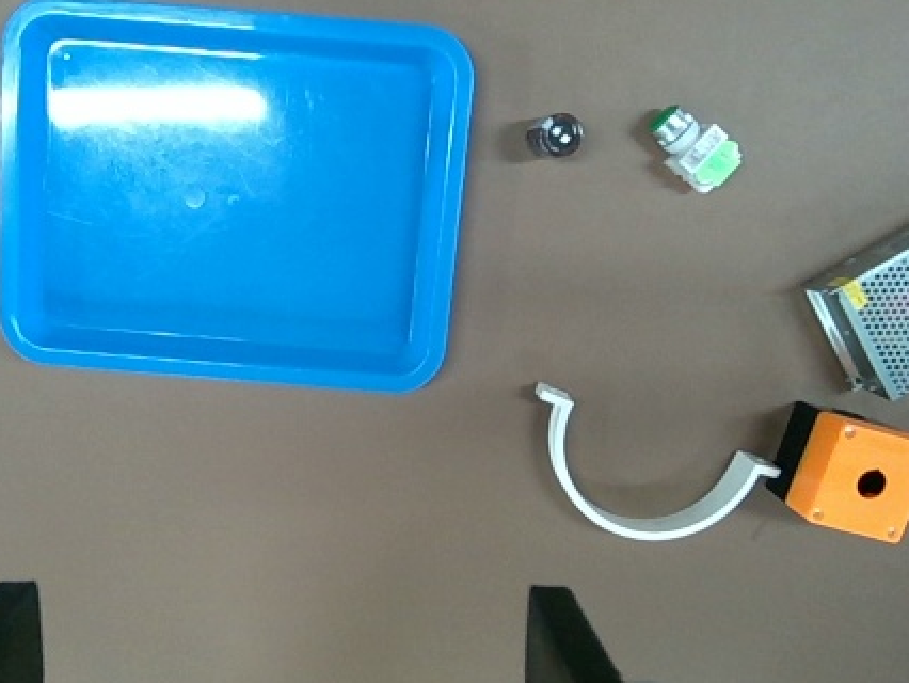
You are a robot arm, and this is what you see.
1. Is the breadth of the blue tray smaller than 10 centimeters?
no
